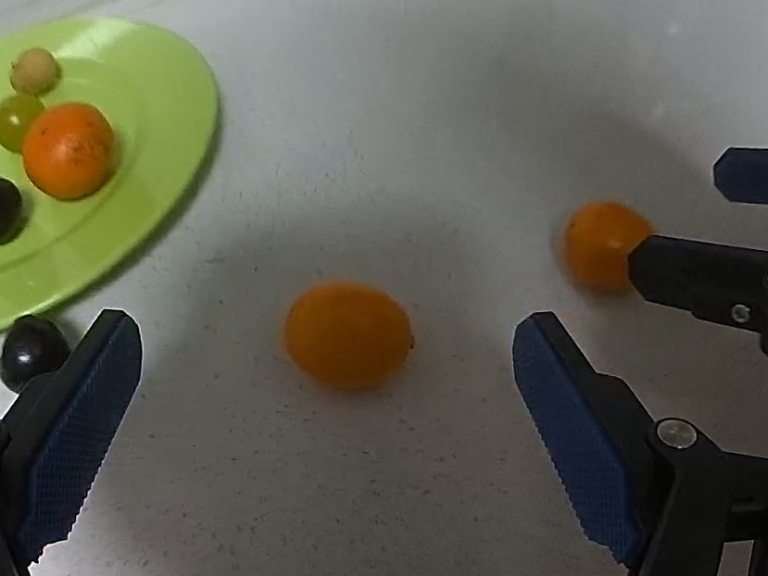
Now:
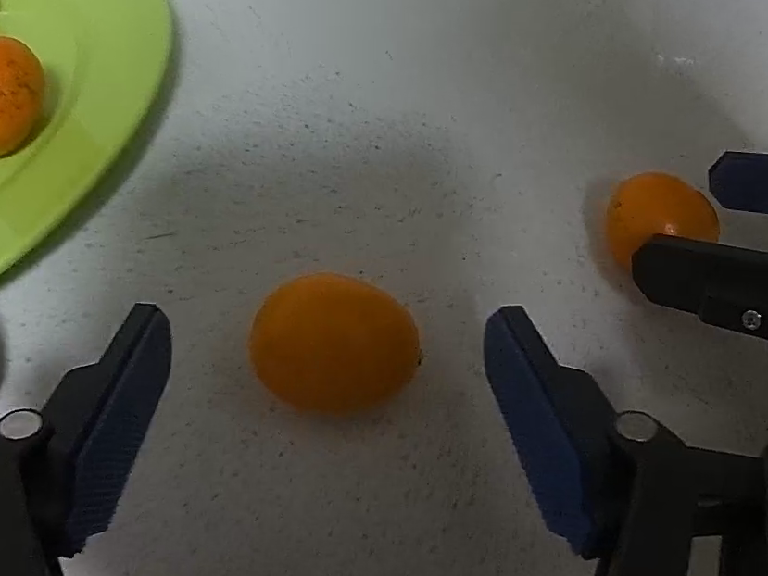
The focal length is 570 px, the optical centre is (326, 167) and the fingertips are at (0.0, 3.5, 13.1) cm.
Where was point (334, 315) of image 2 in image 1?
[344, 310]
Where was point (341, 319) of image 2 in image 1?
[349, 313]
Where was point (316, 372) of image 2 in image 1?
[330, 355]
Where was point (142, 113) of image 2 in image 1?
[196, 165]
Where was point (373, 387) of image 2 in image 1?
[375, 365]
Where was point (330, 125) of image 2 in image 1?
[347, 173]
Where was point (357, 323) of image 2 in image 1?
[362, 316]
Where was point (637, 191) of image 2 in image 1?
[596, 220]
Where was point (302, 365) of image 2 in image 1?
[320, 350]
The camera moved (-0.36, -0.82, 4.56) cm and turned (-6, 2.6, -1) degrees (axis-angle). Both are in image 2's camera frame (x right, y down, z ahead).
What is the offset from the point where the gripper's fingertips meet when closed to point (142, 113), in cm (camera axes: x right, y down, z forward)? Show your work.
In image 1: (196, 165)
Lens distortion: too large to triangulate
Depth: about 16.6 cm
Right of the camera: about -5.6 cm
Down from the camera: about -1.6 cm
Offset = (right, down, depth) - fingertips = (-5.6, -1.6, 16.6) - (0.0, 3.5, 13.1) = (-5.6, -5.1, 3.5) cm
Between the fingers? no
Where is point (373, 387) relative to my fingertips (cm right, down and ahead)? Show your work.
In image 1: (375, 365)
Lens distortion: small
With the camera's turn undone = (375, 365) rotated by (6, -2.6, 1) degrees = (345, 300)
Shift in y = 300 - 387 = -87 px
Pixels from centre = 300 - 167 = 133 px
Depth = (focal length * move down - pixels from centre * move ahead) / shift = (570 * (-0.82) - 133 * 4.56) / (-87) = (-467.4 - 606.48) / (-87) = -1073.88 / (-87) = 12.3 cm
Right of the camera: about 1.1 cm
Down from the camera: about 5.0 cm
Offset = (right, down, depth) - fingertips = (1.1, 5.0, 12.3) - (0.0, 3.5, 13.1) = (1.1, 1.5, -0.8) cm
Between the fingers? maybe
